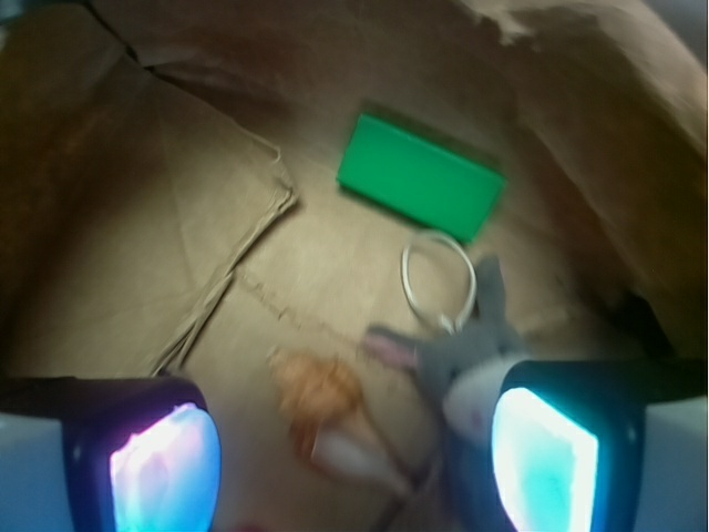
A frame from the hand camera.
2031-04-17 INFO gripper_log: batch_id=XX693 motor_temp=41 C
[request] What's the z-distance of the gray animal @ <471, 359> from the camera in inches? Number only.
[reply] 4.5
[request] How far is pixel <175, 53> from the tan seashell @ <322, 405> in inches? Number only.
[reply] 6.0
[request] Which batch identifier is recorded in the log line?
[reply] Batch identifier XX693
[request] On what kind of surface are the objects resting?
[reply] The objects are resting on a creased, brown, paper-like surface.
[request] what is distance of the green block @ <421, 176> to the camera
Measure in inches. Number only.
[reply] 5.5
[request] Find which of pixel <388, 409> and the tan seashell @ <322, 405> lies farther from the camera.
[reply] pixel <388, 409>
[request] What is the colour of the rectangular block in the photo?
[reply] The rectangular block is green.
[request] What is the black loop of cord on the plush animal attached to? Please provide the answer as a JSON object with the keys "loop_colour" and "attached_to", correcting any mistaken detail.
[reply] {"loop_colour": "white, not black", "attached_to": "the head of the plush animal"}
